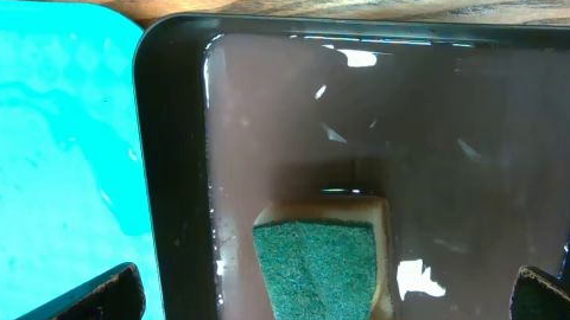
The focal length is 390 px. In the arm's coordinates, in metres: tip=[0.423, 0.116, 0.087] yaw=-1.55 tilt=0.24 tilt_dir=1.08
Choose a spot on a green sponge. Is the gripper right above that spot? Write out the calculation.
Green sponge: at (317, 256)
Where the gripper would land: (366, 162)
Error right in the picture ~ -0.017 m
Error up in the picture ~ -0.032 m
Picture right, in the arm's axes = (cos(yaw), sin(yaw)) = (cos(-1.55), sin(-1.55)) = (0.021, -1.000)
Picture up, in the arm's axes = (-sin(yaw), cos(yaw)) = (1.000, 0.021)
Move = error right * picture right + error up * picture up = -0.017 * (0.021, -1.000) + (-0.032) * (1.000, 0.021) = (-0.032, 0.016) m
Target = tip + move = (0.423, 0.116) + (-0.032, 0.016) = (0.391, 0.132) m
Length of the move = sqrt((-0.032)**2 + 0.016**2) = 0.036 m
Lined up (within 0.02 m)? 0.036 >= 0.02, so no
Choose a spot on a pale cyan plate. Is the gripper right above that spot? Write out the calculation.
Pale cyan plate: at (50, 209)
Where the gripper would land: (366, 162)
Error right in the picture ~ -0.193 m
Error up in the picture ~ -0.047 m
Picture right, in the arm's axes = (cos(yaw), sin(yaw)) = (cos(-1.55), sin(-1.55)) = (0.021, -1.000)
Picture up, in the arm's axes = (-sin(yaw), cos(yaw)) = (1.000, 0.021)
Move = error right * picture right + error up * picture up = -0.193 * (0.021, -1.000) + (-0.047) * (1.000, 0.021) = (-0.051, 0.192) m
Target = tip + move = (0.423, 0.116) + (-0.051, 0.192) = (0.372, 0.308) m
Length of the move = sqrt((-0.051)**2 + 0.192**2) = 0.199 m
Lined up (within 0.02 m)? 0.199 >= 0.02, so no
